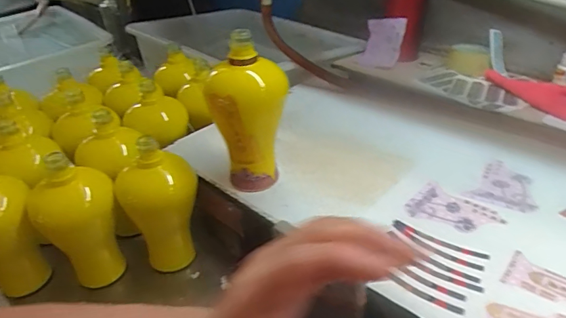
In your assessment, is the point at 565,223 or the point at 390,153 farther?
the point at 390,153

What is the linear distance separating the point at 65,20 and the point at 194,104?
614 millimetres

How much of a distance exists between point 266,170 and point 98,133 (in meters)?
0.25

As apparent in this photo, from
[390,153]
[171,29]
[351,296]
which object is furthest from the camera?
[171,29]

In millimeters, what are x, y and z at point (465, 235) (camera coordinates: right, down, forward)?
(216, 91, 526)

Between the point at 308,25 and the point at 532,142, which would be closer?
the point at 532,142

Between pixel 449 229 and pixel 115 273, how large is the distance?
1.484 feet

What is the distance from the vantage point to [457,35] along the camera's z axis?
3.042ft

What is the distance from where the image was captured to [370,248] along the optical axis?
0.671 feet

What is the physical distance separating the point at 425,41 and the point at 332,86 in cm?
25.0

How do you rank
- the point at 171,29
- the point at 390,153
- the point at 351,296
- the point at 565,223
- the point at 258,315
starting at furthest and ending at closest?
the point at 171,29 > the point at 390,153 > the point at 565,223 > the point at 351,296 > the point at 258,315

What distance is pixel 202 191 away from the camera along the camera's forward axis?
0.66 meters

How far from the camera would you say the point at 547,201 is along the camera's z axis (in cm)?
56.6

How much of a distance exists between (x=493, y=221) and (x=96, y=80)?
72.6 cm

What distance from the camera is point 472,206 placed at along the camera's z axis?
568 millimetres

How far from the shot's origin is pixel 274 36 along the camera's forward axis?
0.87 metres

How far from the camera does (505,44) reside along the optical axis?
2.875ft

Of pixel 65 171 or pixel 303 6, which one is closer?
pixel 65 171

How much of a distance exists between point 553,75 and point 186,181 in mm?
715

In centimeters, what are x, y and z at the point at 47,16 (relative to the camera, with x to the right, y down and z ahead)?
(-62.4, -37.8, 117.7)

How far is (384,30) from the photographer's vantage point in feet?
3.00

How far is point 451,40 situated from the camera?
94.1 centimetres

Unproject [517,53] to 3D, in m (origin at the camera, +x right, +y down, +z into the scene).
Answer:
(0.464, -0.209, 0.874)
